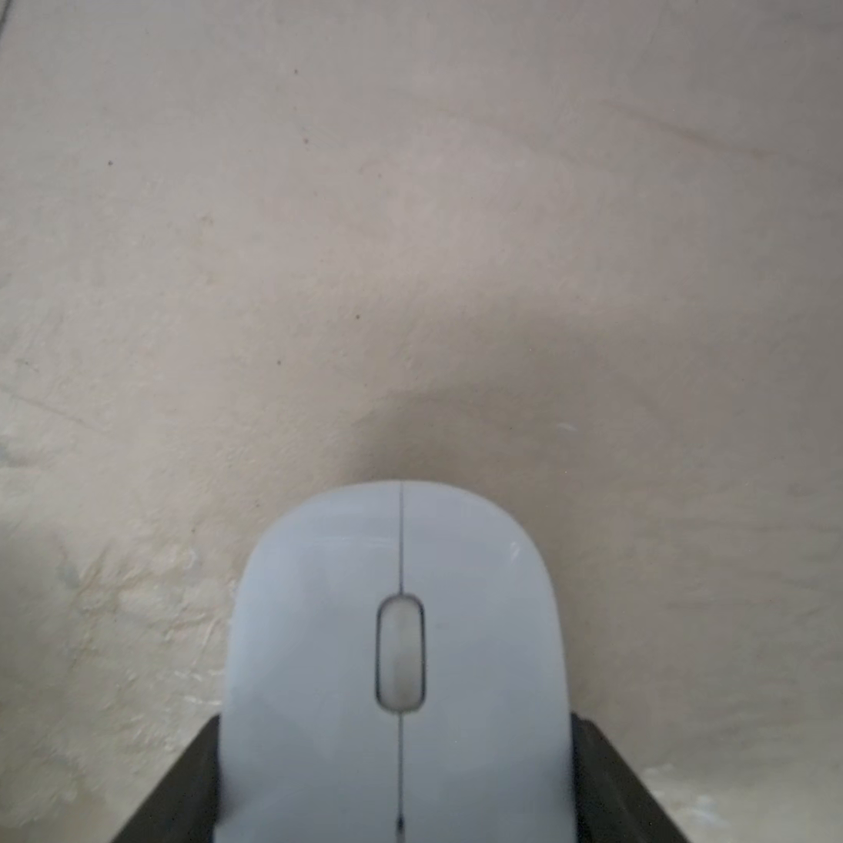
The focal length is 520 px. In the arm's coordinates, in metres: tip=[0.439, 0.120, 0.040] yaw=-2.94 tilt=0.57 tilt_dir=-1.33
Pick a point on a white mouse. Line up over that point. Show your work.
White mouse: at (399, 803)
Where the gripper would land: (406, 753)
Offset right in the image ≈ -0.001 m
Offset up in the image ≈ 0.002 m
Image right, in the arm's axes = (cos(yaw), sin(yaw)) = (cos(-2.94), sin(-2.94)) = (-0.980, -0.200)
Image up, in the arm's axes = (-sin(yaw), cos(yaw)) = (0.200, -0.980)
Move = offset right × image right + offset up × image up = -0.001 × (-0.980, -0.200) + 0.002 × (0.200, -0.980) = (0.001, -0.002) m
Target = tip + move = (0.439, 0.120) + (0.001, -0.002) = (0.440, 0.118) m
Length of the move = √(0.001² + (-0.002)²) = 0.002 m
Already lined up (within 0.02 m)? 0.002 < 0.02, so yes
